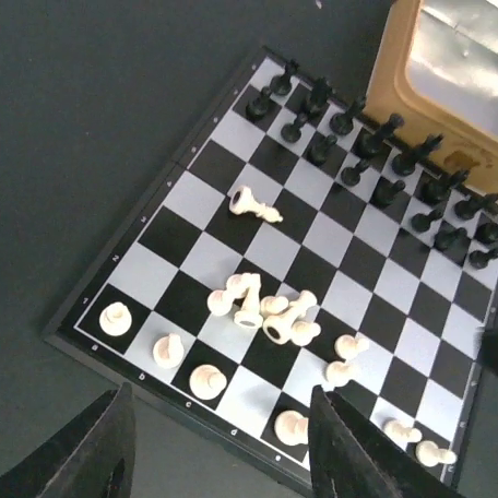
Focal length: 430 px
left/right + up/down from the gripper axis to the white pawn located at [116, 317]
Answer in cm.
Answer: Left 6.3 cm / down 6.2 cm
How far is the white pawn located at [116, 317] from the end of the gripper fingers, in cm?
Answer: About 16.1 cm
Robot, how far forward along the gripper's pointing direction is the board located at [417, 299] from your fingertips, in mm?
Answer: About 203 mm
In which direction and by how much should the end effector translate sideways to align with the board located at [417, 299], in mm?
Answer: Right 141 mm
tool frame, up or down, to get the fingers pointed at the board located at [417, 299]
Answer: Down
